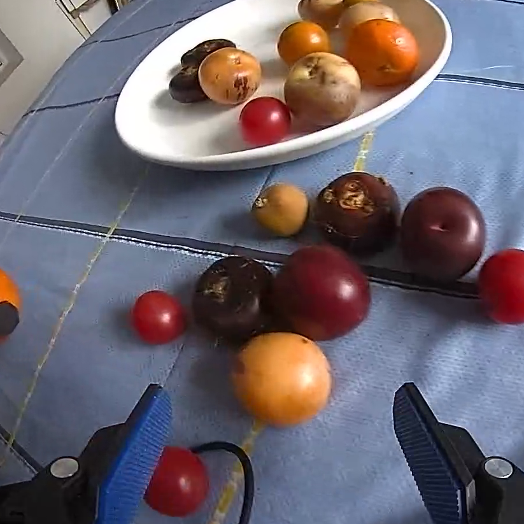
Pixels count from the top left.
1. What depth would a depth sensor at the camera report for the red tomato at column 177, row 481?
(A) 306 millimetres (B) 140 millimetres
(B)
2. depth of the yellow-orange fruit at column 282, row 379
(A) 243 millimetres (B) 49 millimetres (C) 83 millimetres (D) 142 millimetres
(D)
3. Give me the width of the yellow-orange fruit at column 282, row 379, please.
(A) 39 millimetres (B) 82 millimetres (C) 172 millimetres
(A)
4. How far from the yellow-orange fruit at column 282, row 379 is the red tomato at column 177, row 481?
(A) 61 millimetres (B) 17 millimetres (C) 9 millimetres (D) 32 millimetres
(A)
